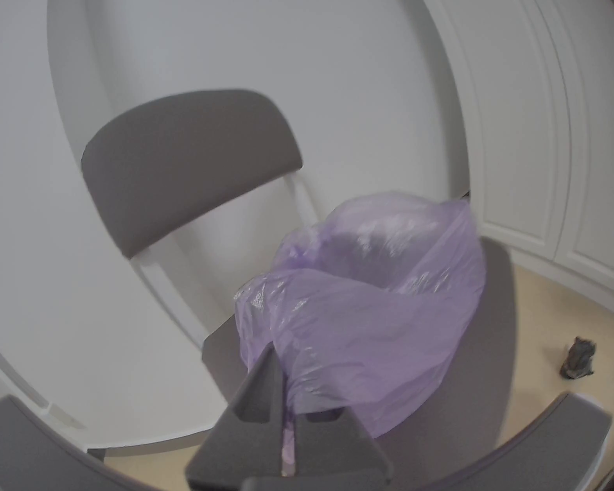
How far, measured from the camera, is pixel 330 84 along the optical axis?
555 mm

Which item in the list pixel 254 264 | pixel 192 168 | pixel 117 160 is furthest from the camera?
pixel 254 264

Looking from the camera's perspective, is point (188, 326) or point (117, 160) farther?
point (188, 326)

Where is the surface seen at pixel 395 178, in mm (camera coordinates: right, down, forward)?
(364, -267, 781)

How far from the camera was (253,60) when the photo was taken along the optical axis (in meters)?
0.44

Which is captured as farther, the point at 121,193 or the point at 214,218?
the point at 214,218

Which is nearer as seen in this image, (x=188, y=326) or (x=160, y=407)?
(x=188, y=326)

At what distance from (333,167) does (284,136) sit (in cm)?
29.6

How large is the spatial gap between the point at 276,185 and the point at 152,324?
490 millimetres

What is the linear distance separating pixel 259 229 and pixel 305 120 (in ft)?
1.20

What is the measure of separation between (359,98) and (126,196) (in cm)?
74.5

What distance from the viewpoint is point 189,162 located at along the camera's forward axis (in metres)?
0.26

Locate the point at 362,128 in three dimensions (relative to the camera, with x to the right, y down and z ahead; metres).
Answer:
(0.204, -0.412, 0.652)

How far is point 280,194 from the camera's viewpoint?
603 millimetres

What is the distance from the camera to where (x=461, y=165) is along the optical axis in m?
0.97

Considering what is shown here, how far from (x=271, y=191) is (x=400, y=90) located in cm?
69.0

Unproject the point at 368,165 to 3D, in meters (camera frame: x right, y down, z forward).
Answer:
(0.229, -0.290, 0.707)

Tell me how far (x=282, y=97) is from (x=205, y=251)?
0.51 m

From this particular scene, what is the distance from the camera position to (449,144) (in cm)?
88.2

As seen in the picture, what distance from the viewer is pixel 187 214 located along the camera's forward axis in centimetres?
26.3

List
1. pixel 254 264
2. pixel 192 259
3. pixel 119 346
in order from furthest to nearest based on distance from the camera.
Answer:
1. pixel 254 264
2. pixel 192 259
3. pixel 119 346

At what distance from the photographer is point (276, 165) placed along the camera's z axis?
0.37m

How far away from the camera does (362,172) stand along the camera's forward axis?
706 mm
